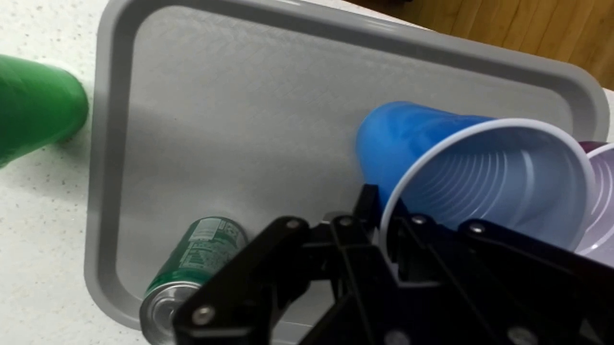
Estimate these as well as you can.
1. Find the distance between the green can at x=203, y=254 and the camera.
241 millimetres
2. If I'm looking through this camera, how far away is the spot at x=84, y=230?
312 millimetres
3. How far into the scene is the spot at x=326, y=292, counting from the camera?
337 millimetres
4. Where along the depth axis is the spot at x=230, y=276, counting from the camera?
98 millimetres
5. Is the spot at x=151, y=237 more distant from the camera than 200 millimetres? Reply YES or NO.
YES
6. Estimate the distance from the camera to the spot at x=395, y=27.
265 millimetres
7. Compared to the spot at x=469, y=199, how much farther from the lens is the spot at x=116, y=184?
95 millimetres
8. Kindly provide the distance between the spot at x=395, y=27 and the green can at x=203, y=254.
218 millimetres
